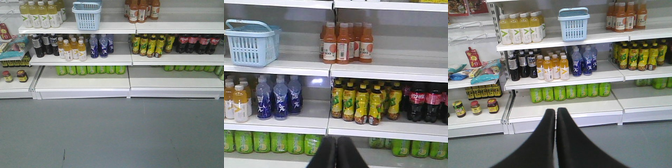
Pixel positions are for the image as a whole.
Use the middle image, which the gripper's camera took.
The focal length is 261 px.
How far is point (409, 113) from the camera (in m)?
1.396
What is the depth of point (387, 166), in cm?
142.6
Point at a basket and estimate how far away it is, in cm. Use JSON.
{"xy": [250, 46], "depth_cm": 112.6}
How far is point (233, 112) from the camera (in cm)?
130.1
